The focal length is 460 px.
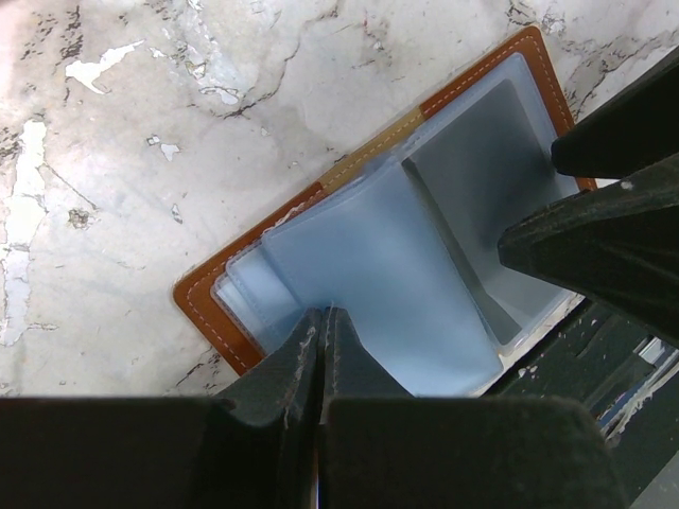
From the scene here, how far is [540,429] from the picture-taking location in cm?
3.2

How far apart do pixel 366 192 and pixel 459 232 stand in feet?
0.133

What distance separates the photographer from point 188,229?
0.452ft

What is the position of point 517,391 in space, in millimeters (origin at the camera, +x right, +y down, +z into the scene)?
(80, 62, 203)

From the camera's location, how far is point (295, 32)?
14.0 cm

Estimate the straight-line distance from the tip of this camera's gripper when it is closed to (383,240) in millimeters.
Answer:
31

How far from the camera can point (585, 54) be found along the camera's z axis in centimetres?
18.3

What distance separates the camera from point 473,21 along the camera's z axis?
16.2 centimetres

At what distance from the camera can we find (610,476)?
3.1 centimetres

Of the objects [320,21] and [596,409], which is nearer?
[320,21]

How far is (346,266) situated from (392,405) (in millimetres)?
116

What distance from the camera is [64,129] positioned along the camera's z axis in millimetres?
122

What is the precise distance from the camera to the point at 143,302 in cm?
13.7

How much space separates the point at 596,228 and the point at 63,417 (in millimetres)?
120

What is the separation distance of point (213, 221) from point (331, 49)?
6.5 centimetres

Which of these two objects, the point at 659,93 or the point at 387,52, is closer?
the point at 659,93

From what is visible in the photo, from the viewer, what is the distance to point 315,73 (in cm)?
14.4

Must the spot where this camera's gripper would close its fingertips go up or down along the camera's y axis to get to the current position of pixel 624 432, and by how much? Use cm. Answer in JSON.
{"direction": "down", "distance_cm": 7.2}

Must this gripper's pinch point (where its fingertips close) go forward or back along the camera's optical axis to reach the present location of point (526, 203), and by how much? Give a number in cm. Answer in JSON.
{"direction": "forward", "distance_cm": 2.4}

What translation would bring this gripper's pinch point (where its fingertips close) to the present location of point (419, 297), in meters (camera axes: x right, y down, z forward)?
(0.032, -0.006, 0.010)

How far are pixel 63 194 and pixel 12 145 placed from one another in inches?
0.64

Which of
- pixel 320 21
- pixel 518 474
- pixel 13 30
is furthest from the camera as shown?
pixel 320 21

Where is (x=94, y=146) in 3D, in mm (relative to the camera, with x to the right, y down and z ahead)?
(-66, -29, 125)

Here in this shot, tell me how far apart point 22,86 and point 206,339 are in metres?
0.084

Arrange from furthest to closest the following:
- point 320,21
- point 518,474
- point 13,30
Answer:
point 320,21 > point 13,30 > point 518,474

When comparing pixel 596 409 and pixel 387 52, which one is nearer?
pixel 387 52

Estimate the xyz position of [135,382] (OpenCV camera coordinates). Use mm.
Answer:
(-62, 39, 139)
